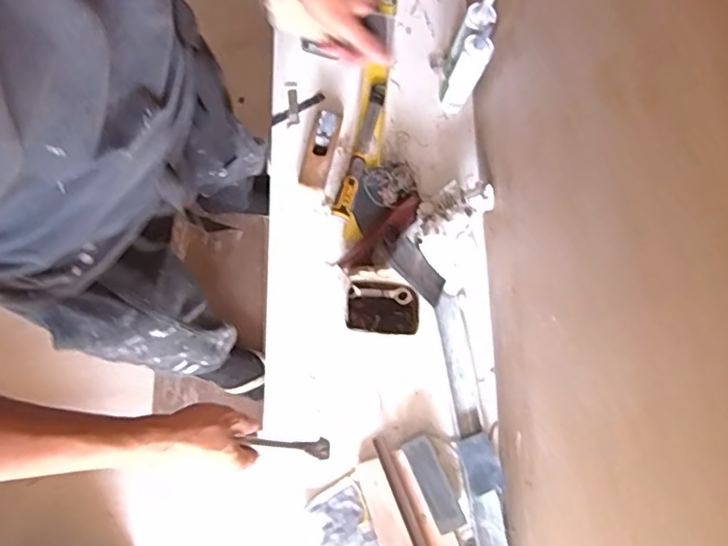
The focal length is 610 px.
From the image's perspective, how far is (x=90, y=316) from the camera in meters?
0.58

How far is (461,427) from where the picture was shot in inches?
42.02

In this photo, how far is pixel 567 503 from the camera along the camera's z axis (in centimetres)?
79.9

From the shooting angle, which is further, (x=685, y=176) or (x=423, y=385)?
(x=423, y=385)

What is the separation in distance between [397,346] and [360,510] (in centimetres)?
27.0

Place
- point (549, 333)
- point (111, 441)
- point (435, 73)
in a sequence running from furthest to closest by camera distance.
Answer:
point (435, 73), point (549, 333), point (111, 441)

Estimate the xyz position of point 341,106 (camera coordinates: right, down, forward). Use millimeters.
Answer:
(-46, -328, 1154)

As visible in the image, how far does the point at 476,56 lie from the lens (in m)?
0.99

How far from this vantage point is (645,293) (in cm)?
59.6

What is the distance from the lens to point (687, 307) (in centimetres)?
53.0

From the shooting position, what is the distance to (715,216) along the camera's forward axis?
1.580 feet

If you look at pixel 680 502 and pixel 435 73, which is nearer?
pixel 680 502

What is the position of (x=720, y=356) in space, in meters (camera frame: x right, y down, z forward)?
(0.267, 0.060, 0.491)

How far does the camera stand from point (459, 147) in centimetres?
117.8

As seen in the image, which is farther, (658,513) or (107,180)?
(658,513)

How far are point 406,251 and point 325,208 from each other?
19.2cm

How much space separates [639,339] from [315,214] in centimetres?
64.3

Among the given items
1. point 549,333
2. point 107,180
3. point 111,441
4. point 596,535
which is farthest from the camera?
point 549,333

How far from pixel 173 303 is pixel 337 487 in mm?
484

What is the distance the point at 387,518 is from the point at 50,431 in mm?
668

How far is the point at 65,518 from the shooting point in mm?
1661

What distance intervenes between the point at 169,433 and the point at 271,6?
0.45 meters

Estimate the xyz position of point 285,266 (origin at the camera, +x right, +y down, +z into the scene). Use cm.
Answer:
(-14.8, -1.7, 111.7)
